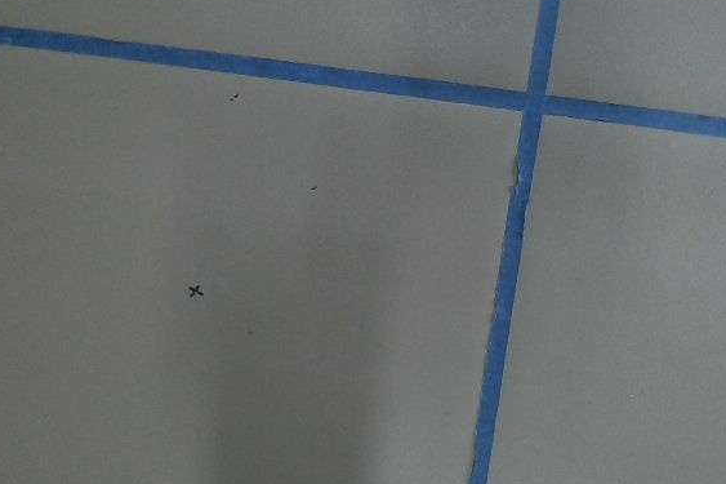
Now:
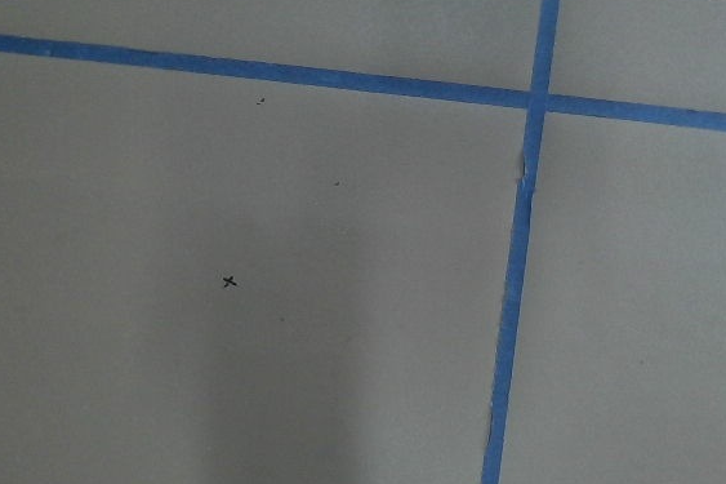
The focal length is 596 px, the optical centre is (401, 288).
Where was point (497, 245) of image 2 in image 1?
[486, 259]
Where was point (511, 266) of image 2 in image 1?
[501, 282]
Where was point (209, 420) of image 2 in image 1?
[170, 440]
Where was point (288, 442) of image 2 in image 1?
[254, 466]
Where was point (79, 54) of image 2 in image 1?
[42, 43]
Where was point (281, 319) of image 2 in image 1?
[250, 333]
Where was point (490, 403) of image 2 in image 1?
[475, 431]
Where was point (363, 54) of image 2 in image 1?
[345, 48]
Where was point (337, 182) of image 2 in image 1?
[314, 186]
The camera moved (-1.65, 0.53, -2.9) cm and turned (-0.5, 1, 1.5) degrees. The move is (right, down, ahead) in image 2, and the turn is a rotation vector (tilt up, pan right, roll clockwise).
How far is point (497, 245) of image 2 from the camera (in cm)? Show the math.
Match in image 1: (486, 259)
Lens distortion: small
Without the rotation = (486, 259) rotated by (0.5, -1, -1.5) degrees = (475, 252)
Parallax in x = 475 - 497 = -22 px
Pixels from centre = 475 - 401 = 74 px
Depth = (focal length × move right - pixels from centre × move ahead) / parallax = (596 × (-1.65) - 74 × (-2.9)) / (-22) = (-983.4 - (-214.6)) / (-22) = -768.8 / (-22) = 34.9 cm
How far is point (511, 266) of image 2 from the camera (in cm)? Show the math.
Match in image 1: (501, 282)
Lens distortion: small
Without the rotation = (501, 282) rotated by (0.5, -1, -1.5) degrees = (490, 274)
Parallax in x = 490 - 511 = -21 px
Pixels from centre = 490 - 401 = 89 px
Depth = (focal length × move right - pixels from centre × move ahead) / parallax = (596 × (-1.65) - 89 × (-2.9)) / (-21) = (-983.4 - (-258.1)) / (-21) = -725.3 / (-21) = 34.5 cm
